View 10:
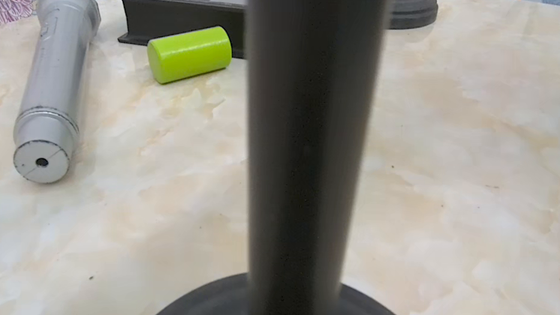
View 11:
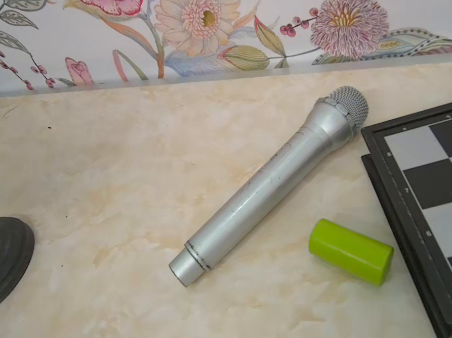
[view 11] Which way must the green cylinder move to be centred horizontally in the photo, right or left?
left
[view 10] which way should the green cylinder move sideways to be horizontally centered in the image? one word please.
right
